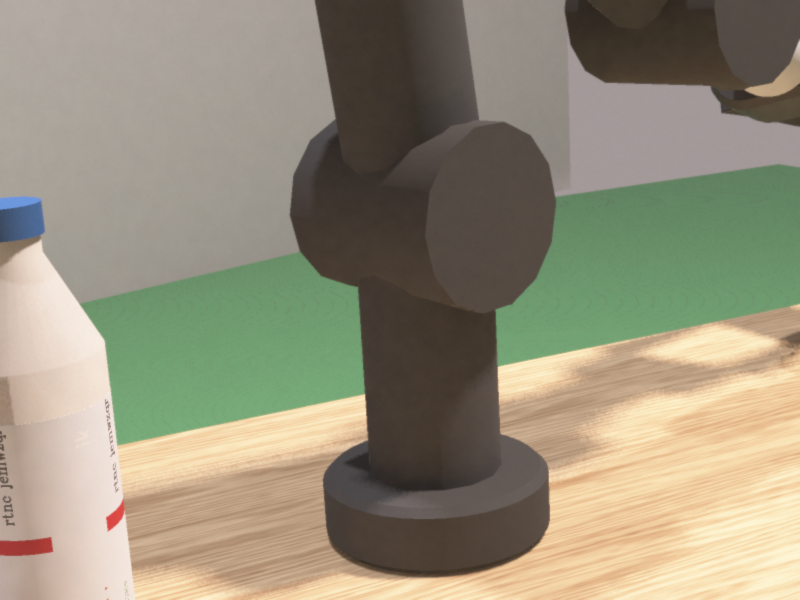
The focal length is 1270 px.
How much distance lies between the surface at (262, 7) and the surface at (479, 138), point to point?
around 4.45 metres
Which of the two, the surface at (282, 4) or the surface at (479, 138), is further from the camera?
the surface at (282, 4)
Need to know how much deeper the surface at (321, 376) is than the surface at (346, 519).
around 2.91 metres
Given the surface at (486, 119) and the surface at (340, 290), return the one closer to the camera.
the surface at (340, 290)
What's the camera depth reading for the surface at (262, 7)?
around 4.87 metres
